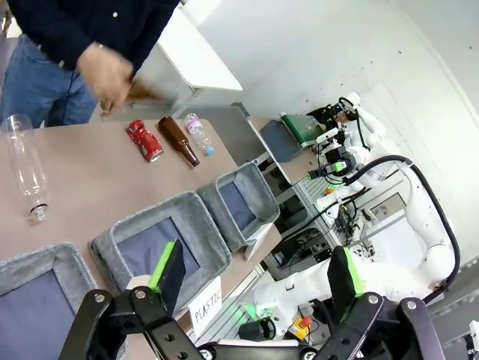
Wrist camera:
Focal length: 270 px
Measured across, the red can comes to 5.3 centimeters.
